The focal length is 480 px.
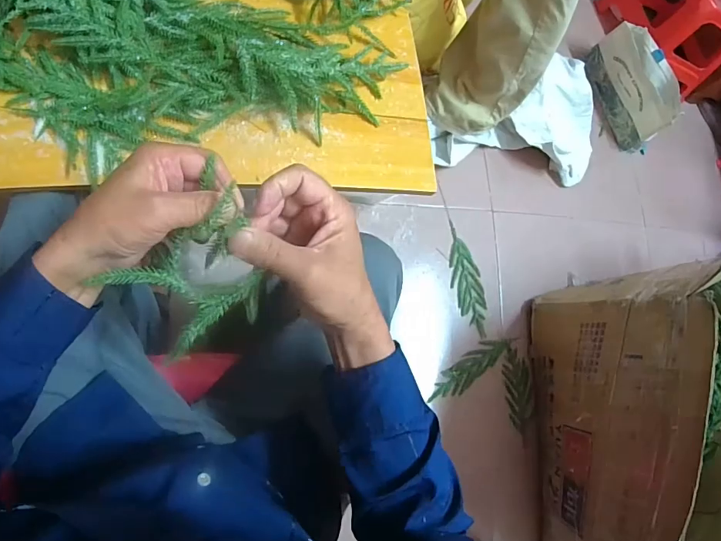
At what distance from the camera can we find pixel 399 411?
1.205 feet

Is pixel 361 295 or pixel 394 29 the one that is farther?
pixel 394 29

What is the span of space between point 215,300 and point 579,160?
46.24 inches

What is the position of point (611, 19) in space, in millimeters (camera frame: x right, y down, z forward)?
(976, -890, 1399)

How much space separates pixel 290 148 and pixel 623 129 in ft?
4.146

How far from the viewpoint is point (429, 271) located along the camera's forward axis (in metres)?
1.051

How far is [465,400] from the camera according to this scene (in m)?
1.035

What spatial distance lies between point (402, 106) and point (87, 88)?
0.339 metres

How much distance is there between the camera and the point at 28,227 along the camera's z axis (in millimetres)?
375

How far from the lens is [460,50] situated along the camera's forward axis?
3.137 feet

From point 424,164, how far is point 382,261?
114 mm

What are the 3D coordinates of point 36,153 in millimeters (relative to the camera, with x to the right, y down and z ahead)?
(-316, -119, 382)

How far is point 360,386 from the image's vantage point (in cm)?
36.6

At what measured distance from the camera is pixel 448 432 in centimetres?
101.0

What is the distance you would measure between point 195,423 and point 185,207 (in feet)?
0.833

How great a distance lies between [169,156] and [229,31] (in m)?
0.198

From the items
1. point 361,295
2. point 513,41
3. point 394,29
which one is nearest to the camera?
point 361,295

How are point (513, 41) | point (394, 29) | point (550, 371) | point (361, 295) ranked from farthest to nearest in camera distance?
point (550, 371)
point (513, 41)
point (394, 29)
point (361, 295)

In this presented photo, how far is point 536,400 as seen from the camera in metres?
1.072

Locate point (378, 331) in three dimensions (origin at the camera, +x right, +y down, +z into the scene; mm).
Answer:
(14, 46, 355)

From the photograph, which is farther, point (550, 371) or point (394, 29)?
point (550, 371)

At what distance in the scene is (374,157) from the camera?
1.593 ft

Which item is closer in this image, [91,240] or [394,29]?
[91,240]
